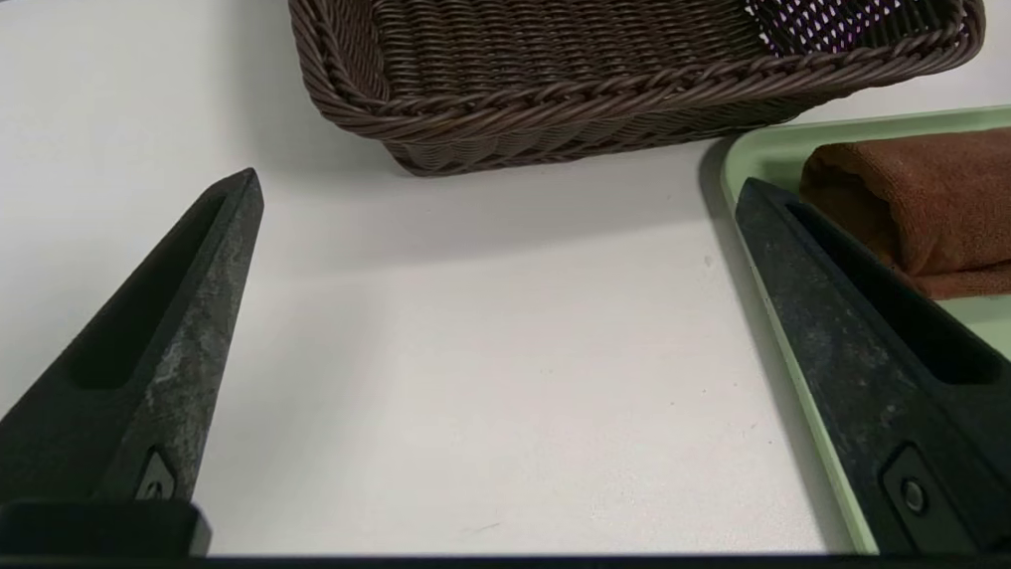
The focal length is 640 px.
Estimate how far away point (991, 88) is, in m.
0.38
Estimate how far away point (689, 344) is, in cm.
30.2
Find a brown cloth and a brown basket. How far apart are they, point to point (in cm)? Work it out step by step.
Brown cloth: at (959, 204), depth ≈ 27.1 cm
Brown basket: at (566, 5), depth ≈ 39.1 cm
Offset across the image ≈ 19.1 cm
Depth offset = 39.1 - 27.1 = 12.0 cm
Straight-line distance = √(offset across the image² + depth offset²) = √(19.1² + 12.0²) = 22.6 cm
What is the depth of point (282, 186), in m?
0.34
